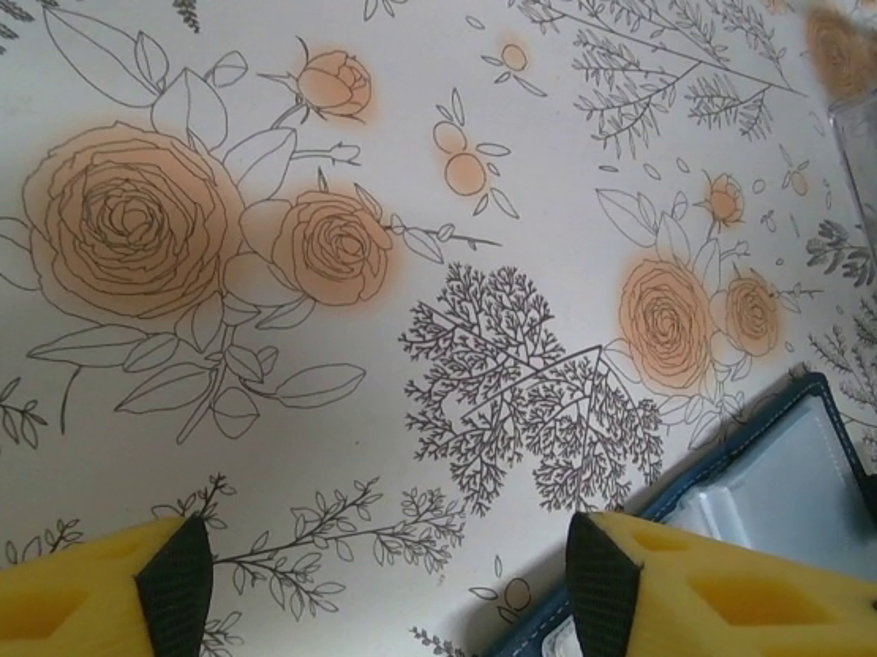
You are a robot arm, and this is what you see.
the card holder near (787, 490) lateral offset from jaws (cm; use signs: + is right) ... +12.4
forward distance from the gripper tips along the approach axis to the card holder near (787, 490) (cm) ... 7.6
